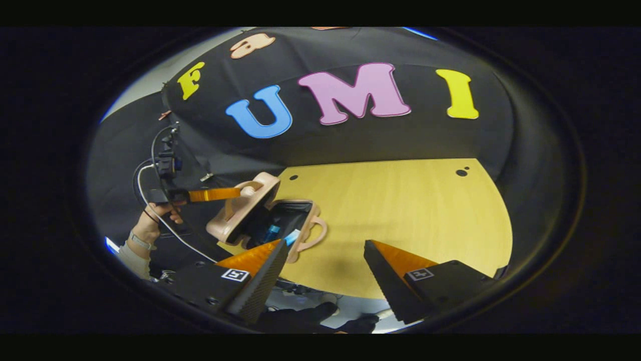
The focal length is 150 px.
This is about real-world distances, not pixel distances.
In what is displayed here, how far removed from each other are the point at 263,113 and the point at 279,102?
121mm

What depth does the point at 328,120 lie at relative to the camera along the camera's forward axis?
24.30 inches

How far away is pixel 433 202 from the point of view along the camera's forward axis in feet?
1.415

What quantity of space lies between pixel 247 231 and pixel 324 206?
0.350m

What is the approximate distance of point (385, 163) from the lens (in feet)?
2.340

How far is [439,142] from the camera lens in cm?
50.0

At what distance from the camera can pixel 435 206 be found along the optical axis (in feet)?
1.364

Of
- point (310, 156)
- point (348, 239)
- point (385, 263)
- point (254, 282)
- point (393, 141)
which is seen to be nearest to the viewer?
point (254, 282)

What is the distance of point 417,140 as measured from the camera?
0.552m

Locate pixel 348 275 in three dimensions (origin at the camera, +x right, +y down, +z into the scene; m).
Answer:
(0.077, 0.260, 0.357)

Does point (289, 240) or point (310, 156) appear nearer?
point (289, 240)

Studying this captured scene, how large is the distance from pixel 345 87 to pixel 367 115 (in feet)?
0.561

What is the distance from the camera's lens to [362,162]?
78.9 cm

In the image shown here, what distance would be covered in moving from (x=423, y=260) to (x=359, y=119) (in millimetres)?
649

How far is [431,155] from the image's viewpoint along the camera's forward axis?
0.588 m

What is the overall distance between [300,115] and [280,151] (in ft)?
1.000

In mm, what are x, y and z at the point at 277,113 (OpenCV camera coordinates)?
(-214, -443, 627)

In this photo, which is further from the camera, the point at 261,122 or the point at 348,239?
the point at 261,122

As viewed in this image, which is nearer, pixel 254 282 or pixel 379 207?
pixel 254 282

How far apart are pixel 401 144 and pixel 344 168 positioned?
343mm

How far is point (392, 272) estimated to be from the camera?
3.24 inches

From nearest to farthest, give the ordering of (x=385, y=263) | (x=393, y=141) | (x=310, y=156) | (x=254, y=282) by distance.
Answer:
(x=254, y=282) → (x=385, y=263) → (x=393, y=141) → (x=310, y=156)

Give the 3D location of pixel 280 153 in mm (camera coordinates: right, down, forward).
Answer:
(-245, -267, 867)
